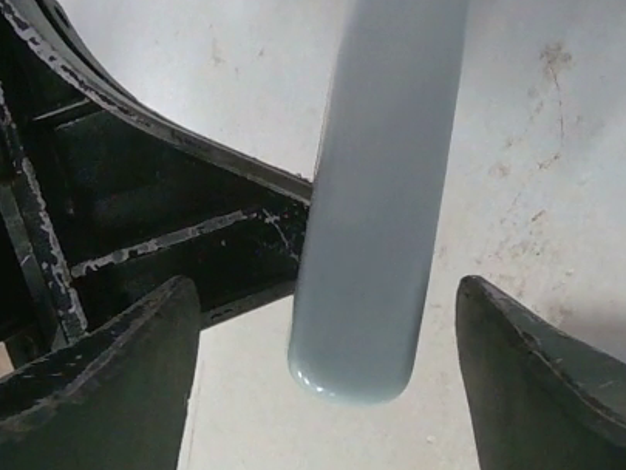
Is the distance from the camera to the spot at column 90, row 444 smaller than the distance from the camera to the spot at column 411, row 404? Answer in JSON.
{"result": true}
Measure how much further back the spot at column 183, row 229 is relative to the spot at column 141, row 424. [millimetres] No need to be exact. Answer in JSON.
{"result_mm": 58}
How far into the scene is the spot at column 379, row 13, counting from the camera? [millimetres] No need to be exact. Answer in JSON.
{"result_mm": 148}
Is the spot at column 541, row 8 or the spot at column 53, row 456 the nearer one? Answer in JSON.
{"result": "spot at column 53, row 456"}
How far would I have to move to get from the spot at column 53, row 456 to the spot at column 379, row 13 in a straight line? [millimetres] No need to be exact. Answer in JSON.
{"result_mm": 113}
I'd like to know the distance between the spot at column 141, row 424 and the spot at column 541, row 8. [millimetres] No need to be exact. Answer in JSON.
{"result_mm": 189}
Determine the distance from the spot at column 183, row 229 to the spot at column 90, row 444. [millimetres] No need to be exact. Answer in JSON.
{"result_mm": 84}
